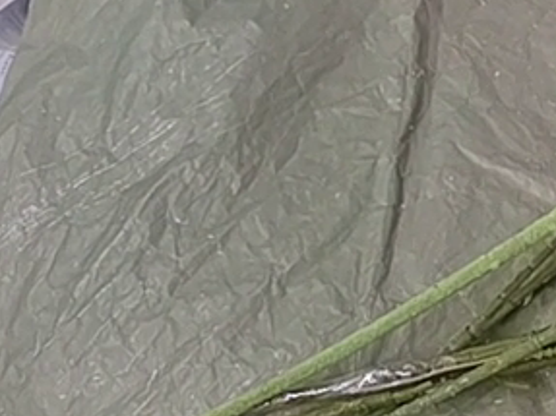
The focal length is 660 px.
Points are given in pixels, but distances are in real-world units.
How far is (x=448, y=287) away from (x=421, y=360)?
31 millimetres

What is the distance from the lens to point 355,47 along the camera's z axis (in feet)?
1.06

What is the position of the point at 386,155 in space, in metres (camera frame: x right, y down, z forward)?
(0.049, -0.024, 0.296)

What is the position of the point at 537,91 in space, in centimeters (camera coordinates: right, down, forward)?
(12.1, -5.4, 28.8)

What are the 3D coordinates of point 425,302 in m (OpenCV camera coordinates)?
(0.054, 0.035, 0.239)

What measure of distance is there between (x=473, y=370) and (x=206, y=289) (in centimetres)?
12.6

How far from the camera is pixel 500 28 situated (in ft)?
1.03

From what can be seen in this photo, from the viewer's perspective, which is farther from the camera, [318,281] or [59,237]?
[59,237]

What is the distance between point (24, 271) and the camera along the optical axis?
33.9 centimetres

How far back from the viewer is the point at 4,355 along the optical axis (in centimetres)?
32.1

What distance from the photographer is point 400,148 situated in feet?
0.97

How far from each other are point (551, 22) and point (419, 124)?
0.302 feet

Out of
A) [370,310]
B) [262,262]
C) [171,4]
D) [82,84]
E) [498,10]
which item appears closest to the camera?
[370,310]

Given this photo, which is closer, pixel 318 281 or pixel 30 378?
pixel 318 281

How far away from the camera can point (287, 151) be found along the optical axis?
312mm

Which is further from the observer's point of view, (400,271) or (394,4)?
(394,4)

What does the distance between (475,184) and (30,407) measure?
235mm

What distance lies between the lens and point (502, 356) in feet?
0.71

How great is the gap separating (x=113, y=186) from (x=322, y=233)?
0.12 metres

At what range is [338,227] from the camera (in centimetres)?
28.7

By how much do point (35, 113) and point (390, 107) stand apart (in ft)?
0.69

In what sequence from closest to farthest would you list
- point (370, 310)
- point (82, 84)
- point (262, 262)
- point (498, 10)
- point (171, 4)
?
point (370, 310)
point (262, 262)
point (498, 10)
point (171, 4)
point (82, 84)

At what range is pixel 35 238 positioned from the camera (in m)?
0.34
